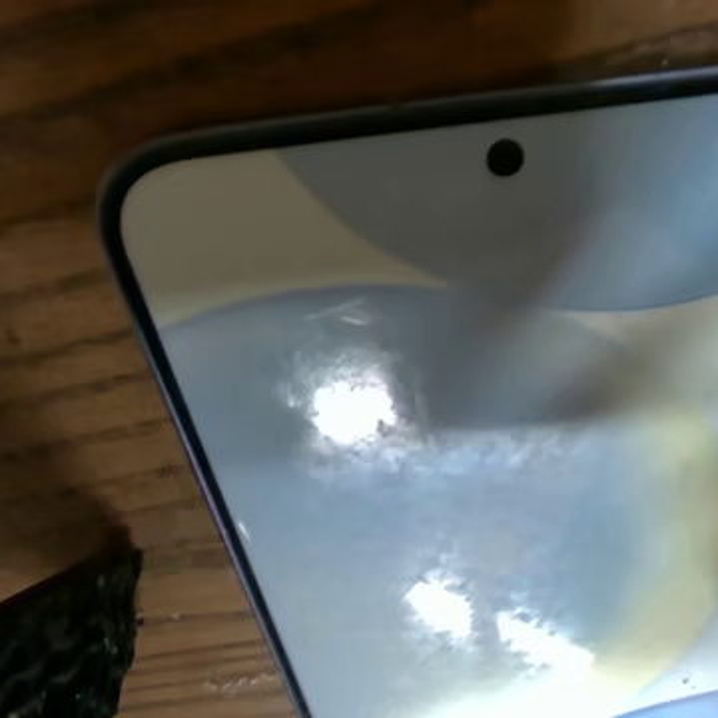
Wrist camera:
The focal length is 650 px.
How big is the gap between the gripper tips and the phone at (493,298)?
About 0.048 metres
